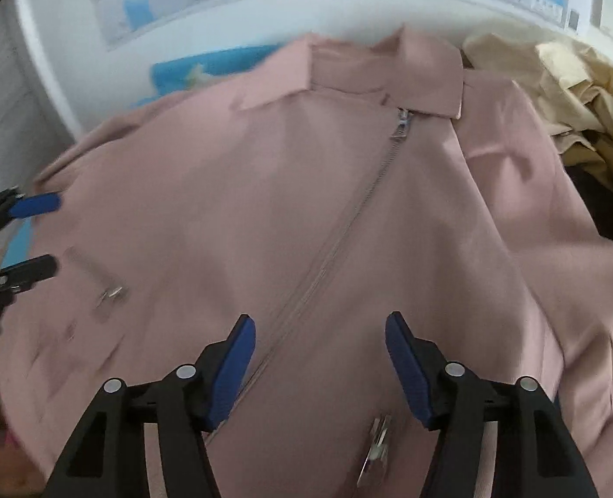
Find the depth of the surface at (472,355). Use m. Answer in JSON.
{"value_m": 0.094}

Is the surface at (434,366) nearer the camera than the surface at (246,162) is? Answer in JSON.
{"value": true}

Along the viewing direction, how far away is the surface at (160,249) in m? Answer in JSON.
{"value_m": 0.167}

what depth is the surface at (365,391) at
Use m. Answer in JSON.
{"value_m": 0.114}

Depth of the surface at (116,269) from the viewer in m? Answer in JSON.
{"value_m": 0.159}

Estimate how far from the lens the surface at (319,242) is. Use m. Answer in JSON.
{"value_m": 0.162}

Calculate the distance from the surface at (246,162) to the surface at (160,249). Use m. Answer in JSON.
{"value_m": 0.094}

I need the actual distance from the surface at (472,355) to the surface at (319,242), not the on-screen one. Use m. Answer in JSON.
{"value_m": 0.106}

